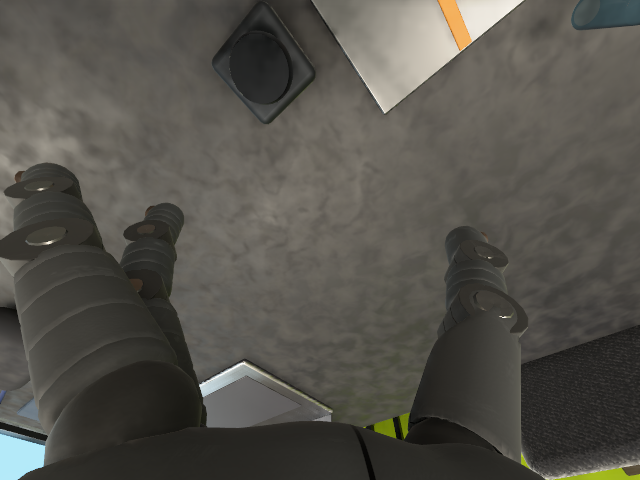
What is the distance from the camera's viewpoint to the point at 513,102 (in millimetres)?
348

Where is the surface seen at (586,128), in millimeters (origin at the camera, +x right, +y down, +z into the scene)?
(366, -153, 366)

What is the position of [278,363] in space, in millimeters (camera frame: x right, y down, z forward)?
(-110, 326, 703)

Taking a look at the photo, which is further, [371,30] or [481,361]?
[371,30]

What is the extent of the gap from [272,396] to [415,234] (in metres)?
0.63

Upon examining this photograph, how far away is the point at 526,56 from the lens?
31.9 cm

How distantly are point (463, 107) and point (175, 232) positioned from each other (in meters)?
0.38

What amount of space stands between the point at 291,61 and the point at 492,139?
0.955 ft

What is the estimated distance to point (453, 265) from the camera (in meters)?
0.12

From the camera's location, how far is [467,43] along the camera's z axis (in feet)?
0.99

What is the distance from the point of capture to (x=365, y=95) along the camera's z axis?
13.55 inches

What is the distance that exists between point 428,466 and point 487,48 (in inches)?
16.62

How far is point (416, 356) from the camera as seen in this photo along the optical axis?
0.68 m

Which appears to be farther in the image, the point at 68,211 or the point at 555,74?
the point at 555,74

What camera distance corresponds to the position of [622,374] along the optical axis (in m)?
0.57

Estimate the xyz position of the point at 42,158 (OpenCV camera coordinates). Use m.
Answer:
(-0.410, -0.120, 0.394)

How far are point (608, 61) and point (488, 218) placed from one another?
229 millimetres

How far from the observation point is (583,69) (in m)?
0.33

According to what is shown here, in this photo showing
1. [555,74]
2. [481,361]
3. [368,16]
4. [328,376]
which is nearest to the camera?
[481,361]

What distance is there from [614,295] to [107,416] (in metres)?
0.82

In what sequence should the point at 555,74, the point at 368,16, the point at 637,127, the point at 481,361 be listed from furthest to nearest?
the point at 637,127
the point at 555,74
the point at 368,16
the point at 481,361

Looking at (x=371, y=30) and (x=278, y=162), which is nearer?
(x=371, y=30)

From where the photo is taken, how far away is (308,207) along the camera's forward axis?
438mm
